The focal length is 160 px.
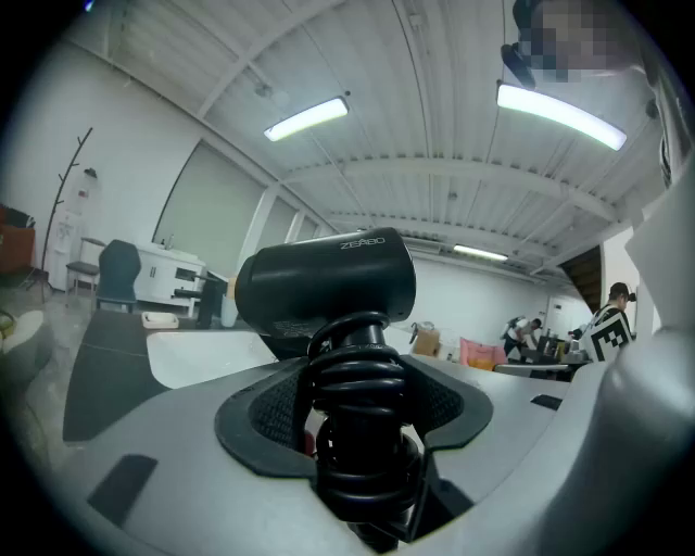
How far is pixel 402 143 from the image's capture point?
169.7cm

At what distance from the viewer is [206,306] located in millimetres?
482

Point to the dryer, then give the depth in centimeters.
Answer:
[325,283], 10.3 centimeters

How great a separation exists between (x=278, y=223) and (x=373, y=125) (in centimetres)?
278.5

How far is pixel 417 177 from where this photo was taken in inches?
86.78

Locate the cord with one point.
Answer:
(354, 374)

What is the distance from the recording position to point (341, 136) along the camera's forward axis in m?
1.813

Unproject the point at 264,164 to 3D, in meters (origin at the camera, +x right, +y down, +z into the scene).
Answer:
(-1.648, -2.084, 2.503)

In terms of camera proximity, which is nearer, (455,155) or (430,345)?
(455,155)

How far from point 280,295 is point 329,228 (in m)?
5.107

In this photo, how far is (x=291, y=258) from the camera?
11.1cm

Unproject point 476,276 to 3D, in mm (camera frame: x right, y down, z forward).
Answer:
(3352, 5, 3882)

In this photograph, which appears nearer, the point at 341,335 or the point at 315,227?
the point at 341,335

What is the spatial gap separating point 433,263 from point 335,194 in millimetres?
3236

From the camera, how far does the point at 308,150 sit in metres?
2.201

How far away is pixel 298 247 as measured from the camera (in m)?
0.116

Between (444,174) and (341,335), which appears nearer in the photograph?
(341,335)

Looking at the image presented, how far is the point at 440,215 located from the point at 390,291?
356.7 cm

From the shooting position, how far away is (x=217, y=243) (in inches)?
94.82
